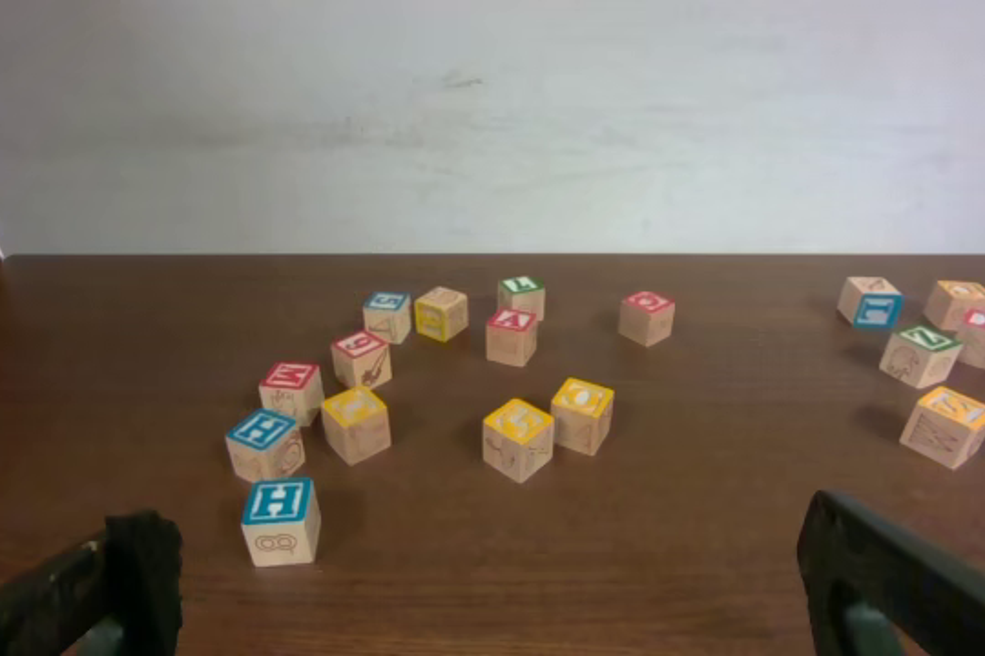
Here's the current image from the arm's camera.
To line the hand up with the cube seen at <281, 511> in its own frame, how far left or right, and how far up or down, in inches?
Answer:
left 3.5, down 5.1
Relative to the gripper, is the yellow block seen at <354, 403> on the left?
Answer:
yes
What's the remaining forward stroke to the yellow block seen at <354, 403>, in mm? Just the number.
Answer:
228
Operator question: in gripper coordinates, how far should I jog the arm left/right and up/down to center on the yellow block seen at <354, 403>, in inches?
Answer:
left 2.8, down 4.9
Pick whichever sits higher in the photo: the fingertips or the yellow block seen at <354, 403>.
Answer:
the yellow block seen at <354, 403>
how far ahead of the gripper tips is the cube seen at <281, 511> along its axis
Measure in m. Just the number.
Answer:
0.142
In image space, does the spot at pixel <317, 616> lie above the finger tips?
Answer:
no
